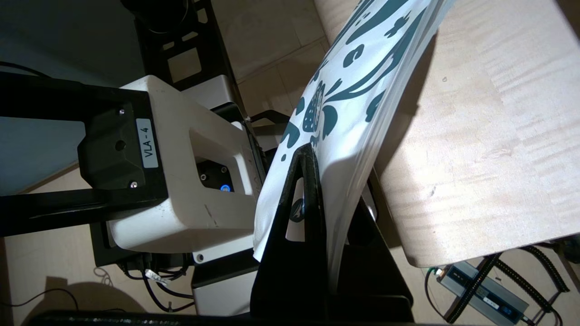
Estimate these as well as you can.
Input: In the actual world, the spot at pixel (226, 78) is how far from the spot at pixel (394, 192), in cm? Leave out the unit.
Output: 32.7
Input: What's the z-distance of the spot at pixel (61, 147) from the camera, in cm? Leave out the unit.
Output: 133.5
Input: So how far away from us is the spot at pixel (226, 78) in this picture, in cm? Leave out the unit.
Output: 48.3
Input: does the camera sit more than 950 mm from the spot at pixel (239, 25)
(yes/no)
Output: Yes.
